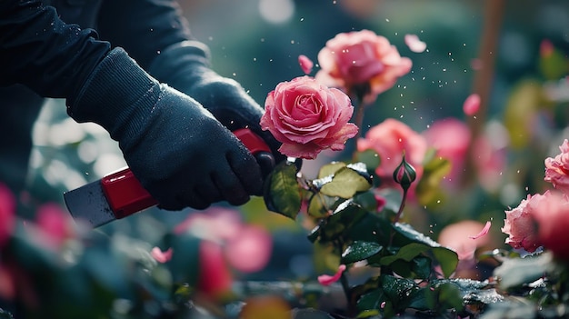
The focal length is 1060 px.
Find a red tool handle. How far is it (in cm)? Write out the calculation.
Location: (139, 197)
Edge pixels: (108, 201), (261, 139)
Span in the image = sqrt((261 - 108)^2 + (201 - 139)^2) = 165 px
Actual span ≈ 15.8 cm
Depth = focal length * actual span / span in the image = 1060 * 15.8 / 165 = 101.5 cm
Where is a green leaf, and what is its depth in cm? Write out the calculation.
Location: (435, 246)
Edge pixels: (394, 224), (455, 265)
Span in the image = sqrt((455 - 394)^2 + (265 - 224)^2) = 73 px
Actual span ≈ 7.0 cm
Depth = focal length * actual span / span in the image = 1060 * 7.0 / 73 = 101.6 cm
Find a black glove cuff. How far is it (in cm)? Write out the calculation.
Location: (115, 95)
Edge pixels: (74, 119), (149, 75)
Span in the image = sqrt((149 - 74)^2 + (119 - 75)^2) = 87 px
Actual span ≈ 8.0 cm
Depth = focal length * actual span / span in the image = 1060 * 8.0 / 87 = 97.5 cm
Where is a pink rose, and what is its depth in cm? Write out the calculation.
Location: (361, 64)
Edge pixels: (318, 59), (410, 68)
Span in the image = sqrt((410 - 318)^2 + (68 - 59)^2) = 92 px
Actual span ≈ 9.9 cm
Depth = focal length * actual span / span in the image = 1060 * 9.9 / 92 = 114.1 cm
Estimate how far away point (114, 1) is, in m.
1.155
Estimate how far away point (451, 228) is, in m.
1.158
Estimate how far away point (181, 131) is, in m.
0.982
